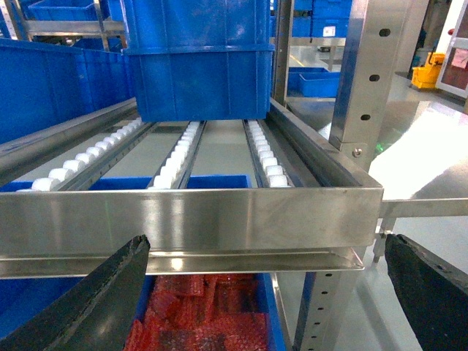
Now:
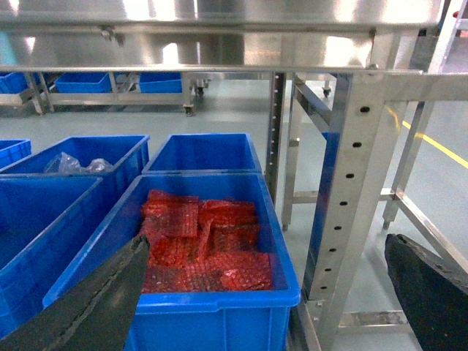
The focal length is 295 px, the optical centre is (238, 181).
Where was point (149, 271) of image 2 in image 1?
[165, 335]
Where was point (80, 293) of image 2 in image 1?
on the gripper
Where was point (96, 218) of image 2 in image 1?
hidden
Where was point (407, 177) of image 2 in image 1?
[394, 219]
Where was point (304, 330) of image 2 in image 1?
out of view
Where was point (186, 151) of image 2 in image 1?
hidden
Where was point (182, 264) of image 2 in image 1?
[192, 326]
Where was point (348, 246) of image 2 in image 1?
[330, 317]
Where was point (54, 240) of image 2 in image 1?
hidden
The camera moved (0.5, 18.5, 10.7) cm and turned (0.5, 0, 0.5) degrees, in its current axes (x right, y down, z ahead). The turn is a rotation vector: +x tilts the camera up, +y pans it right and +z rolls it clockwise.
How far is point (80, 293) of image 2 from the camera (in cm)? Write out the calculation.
In image 1: it moves with the camera, so can't triangulate
Depth: about 7.0 cm
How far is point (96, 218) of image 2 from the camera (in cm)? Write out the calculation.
In image 1: hidden, so can't triangulate
Depth: about 76.6 cm
